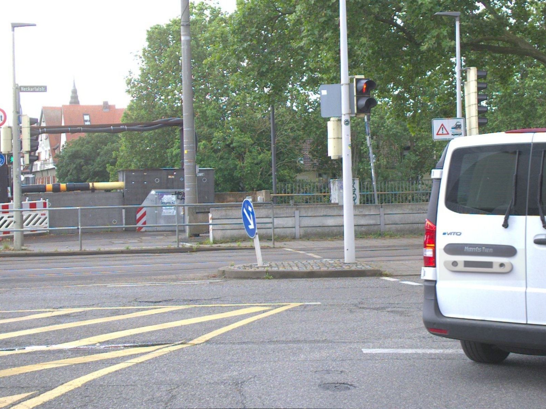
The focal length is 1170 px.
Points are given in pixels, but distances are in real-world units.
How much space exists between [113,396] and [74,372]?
1.14 m

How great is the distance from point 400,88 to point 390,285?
27.0 m

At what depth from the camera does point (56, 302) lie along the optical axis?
14.6 meters

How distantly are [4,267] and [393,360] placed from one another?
1260 cm

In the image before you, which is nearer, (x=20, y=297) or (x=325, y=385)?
(x=325, y=385)

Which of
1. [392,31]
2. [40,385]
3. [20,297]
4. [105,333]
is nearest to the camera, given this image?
[40,385]

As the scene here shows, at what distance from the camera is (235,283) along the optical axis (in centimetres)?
1671

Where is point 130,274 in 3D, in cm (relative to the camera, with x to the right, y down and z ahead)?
(-228, 112, 1869)

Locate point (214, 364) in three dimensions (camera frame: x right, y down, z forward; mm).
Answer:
(-486, 1324, 9695)

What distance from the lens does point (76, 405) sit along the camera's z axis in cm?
802

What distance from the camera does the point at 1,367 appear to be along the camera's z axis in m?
9.50

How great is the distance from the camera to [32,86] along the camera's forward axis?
31.3 m

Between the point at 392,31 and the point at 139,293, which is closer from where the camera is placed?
the point at 139,293

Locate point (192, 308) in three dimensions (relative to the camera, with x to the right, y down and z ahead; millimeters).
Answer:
(-930, 1201, 13588)

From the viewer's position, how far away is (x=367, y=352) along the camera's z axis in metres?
10.4

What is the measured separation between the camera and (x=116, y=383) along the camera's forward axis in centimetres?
876

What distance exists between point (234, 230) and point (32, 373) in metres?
18.7

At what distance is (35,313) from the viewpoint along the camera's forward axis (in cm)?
1338

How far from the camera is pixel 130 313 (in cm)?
1324

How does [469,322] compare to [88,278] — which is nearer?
[469,322]

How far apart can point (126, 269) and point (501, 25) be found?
19395 mm

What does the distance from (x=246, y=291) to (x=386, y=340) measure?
4.46 m

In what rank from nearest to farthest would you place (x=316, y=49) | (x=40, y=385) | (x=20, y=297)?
(x=40, y=385), (x=20, y=297), (x=316, y=49)
